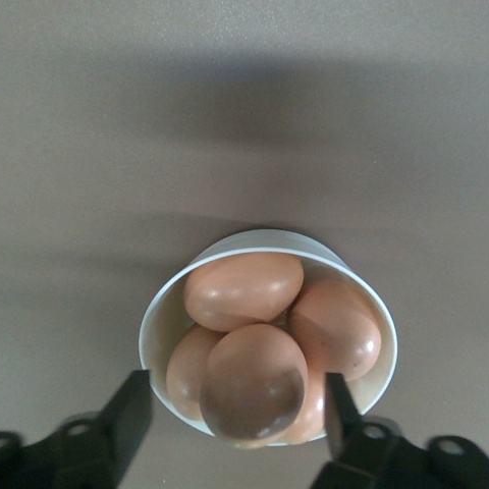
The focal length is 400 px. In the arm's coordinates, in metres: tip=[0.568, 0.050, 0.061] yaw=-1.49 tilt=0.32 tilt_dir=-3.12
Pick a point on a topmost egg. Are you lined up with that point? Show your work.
Topmost egg: at (254, 392)
Where the gripper would land: (240, 389)
Gap right in the image ≈ 0.006 m
Gap up in the image ≈ 0.010 m
Image right, in the arm's axes = (cos(yaw), sin(yaw)) = (cos(-1.49), sin(-1.49)) = (0.081, -0.997)
Image up, in the arm's axes = (-sin(yaw), cos(yaw)) = (0.997, 0.081)
Move = gap right × image right + gap up × image up = 0.006 × (0.081, -0.997) + 0.010 × (0.997, 0.081) = (0.010, -0.005) m
Target = tip + move = (0.568, 0.050) + (0.010, -0.005) = (0.578, 0.045) m
Length of the move = √(0.010² + (-0.005)²) = 0.011 m
Lined up (within 0.02 m)? 0.011 < 0.02, so yes
